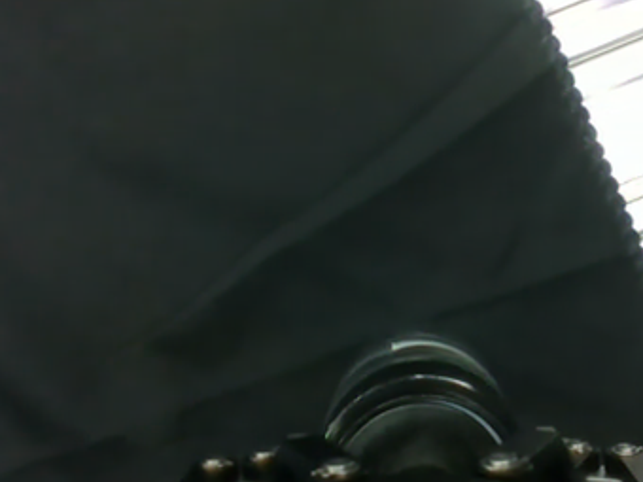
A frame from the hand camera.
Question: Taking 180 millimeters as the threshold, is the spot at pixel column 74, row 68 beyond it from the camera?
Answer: yep

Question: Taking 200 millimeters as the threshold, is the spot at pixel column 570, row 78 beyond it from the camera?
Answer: yep

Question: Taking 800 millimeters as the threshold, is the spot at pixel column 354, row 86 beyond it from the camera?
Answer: nope

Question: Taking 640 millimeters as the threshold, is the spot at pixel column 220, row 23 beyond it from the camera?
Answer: nope

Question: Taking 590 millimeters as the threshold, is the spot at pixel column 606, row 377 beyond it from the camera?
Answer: nope

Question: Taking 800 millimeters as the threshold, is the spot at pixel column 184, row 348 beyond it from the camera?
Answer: nope

